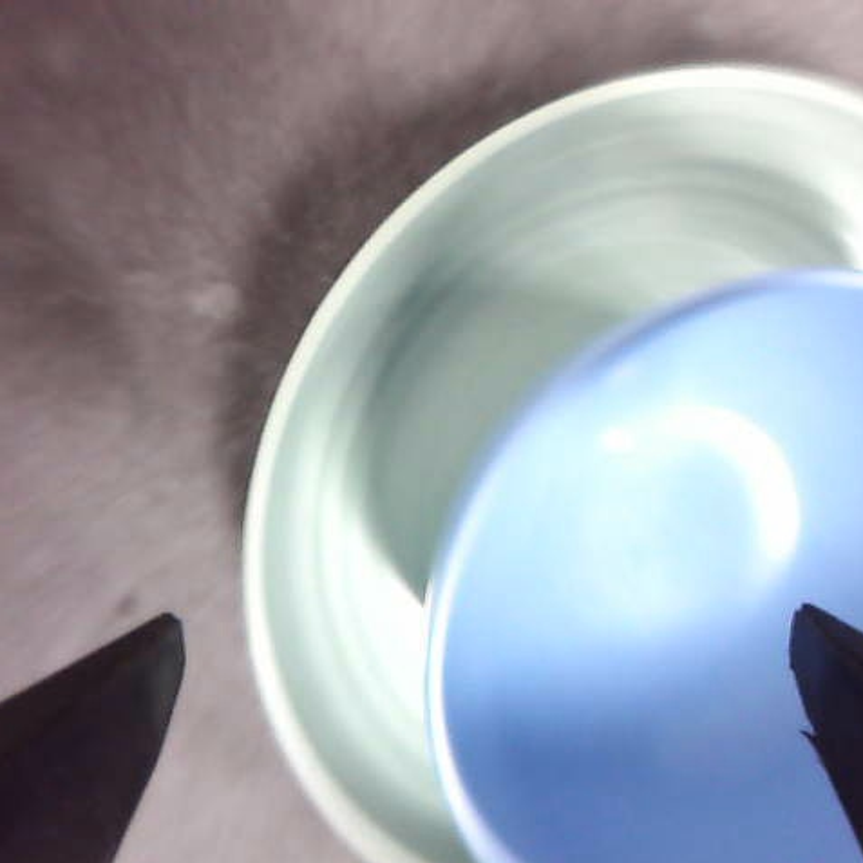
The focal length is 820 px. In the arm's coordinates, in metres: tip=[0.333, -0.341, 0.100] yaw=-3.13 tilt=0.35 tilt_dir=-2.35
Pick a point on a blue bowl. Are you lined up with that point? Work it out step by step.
Blue bowl: pixel (825, 438)
Spot straight below the gripper: (455, 576)
Gap right in the image ~ 0.095 m
Gap up in the image ~ 0.020 m
Image right, in the arm's axes = (cos(yaw), sin(yaw)) = (cos(-3.13), sin(-3.13)) = (-1.000, -0.012)
Image up, in the arm's axes = (-sin(yaw), cos(yaw)) = (0.012, -1.000)
Move = gap right * image right + gap up * image up = 0.095 * (-1.000, -0.012) + 0.020 * (0.012, -1.000) = (-0.095, -0.021) m
New position = tip + move = (0.333, -0.341) + (-0.095, -0.021) = (0.238, -0.362) m
Distance to move = sqrt((-0.095)**2 + (-0.021)**2) = 0.097 m
Lined up (within 0.02 m)? 0.097 >= 0.02, so no
